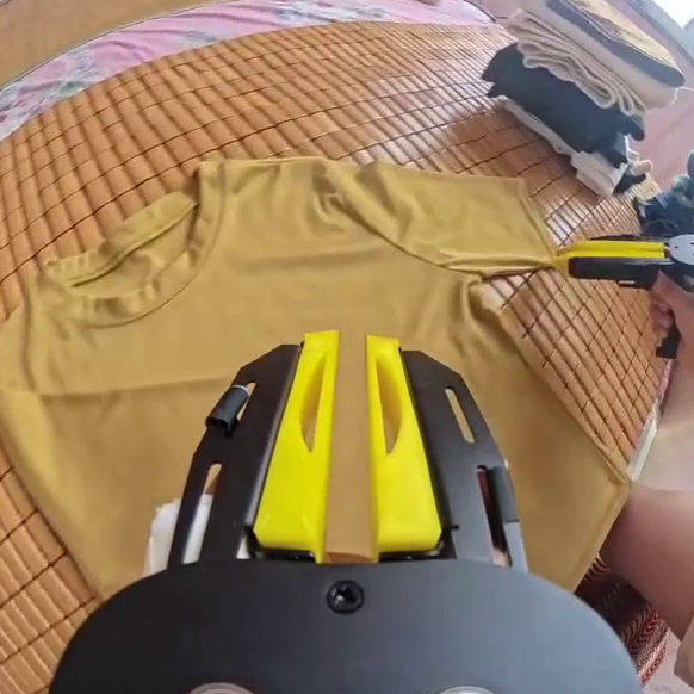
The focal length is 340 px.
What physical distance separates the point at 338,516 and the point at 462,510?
0.209 m

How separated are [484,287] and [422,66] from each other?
447 mm

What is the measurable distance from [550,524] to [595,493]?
0.298ft

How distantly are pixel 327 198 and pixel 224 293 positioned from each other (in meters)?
0.143

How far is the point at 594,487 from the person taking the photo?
1.046ft

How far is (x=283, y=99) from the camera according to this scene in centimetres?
35.3

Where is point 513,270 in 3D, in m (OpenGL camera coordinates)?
(0.197, 0.090, -0.360)

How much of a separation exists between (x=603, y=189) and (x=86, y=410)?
77.2 centimetres

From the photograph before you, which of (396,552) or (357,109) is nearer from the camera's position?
(396,552)

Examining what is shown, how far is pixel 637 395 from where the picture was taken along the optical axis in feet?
1.261

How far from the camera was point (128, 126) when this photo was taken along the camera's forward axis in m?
0.291

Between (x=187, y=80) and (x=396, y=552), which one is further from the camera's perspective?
(x=187, y=80)

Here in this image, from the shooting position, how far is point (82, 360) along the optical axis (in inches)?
8.88

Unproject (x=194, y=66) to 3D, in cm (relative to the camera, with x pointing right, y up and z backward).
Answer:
(-21.9, 38.9, -34.0)

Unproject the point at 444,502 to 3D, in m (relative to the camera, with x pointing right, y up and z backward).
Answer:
(0.021, -0.034, -0.067)

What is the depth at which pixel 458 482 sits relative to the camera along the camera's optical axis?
0.231 feet

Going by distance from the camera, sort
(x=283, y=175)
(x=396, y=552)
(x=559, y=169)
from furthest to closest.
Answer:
(x=559, y=169)
(x=283, y=175)
(x=396, y=552)

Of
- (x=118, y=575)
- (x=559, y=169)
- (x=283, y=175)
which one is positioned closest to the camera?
(x=118, y=575)

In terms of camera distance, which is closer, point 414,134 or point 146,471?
point 146,471

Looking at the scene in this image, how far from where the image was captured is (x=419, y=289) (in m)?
0.324

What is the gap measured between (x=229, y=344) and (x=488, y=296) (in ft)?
0.870

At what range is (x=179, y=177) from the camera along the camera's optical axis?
0.291 m

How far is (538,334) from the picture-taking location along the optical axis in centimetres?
35.1
